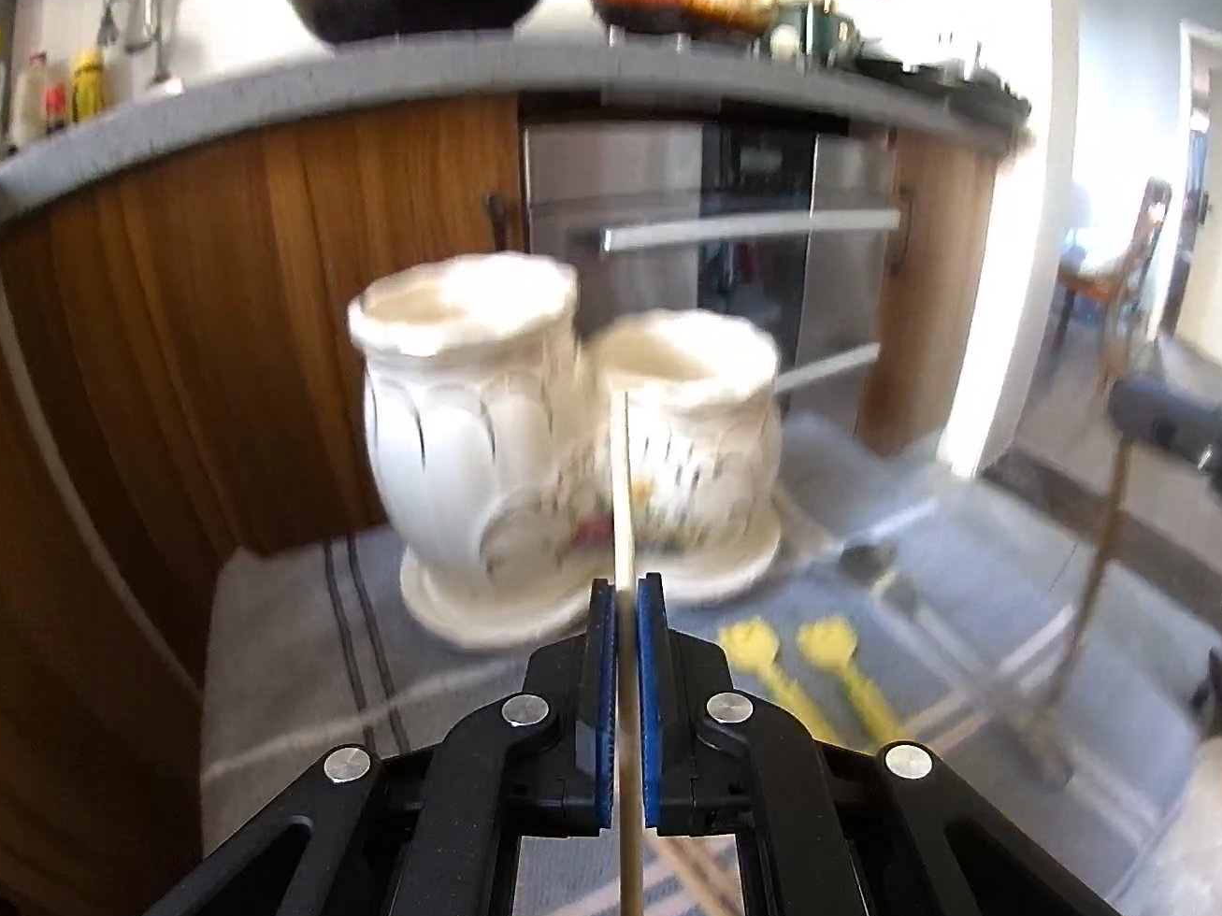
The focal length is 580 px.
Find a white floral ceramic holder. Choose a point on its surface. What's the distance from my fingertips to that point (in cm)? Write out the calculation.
Where the fingertips would meet: at (628, 605), depth ≈ 13.1 cm
White floral ceramic holder: at (486, 409), depth ≈ 18.1 cm
Forward = object depth − fingertip depth = 18.1 − 13.1 = 5.0 cm
Right of the fingertips ≈ -4.6 cm
Down from the fingertips ≈ -4.9 cm
Total distance = √(forward² + right² + down²) = √(5.0² + (-4.6)² + (-4.9)²) = 8.4 cm
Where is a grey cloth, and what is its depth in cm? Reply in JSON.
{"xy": [320, 658], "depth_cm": 23.5}
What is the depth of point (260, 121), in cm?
29.5
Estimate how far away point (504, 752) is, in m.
0.070
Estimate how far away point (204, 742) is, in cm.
18.5
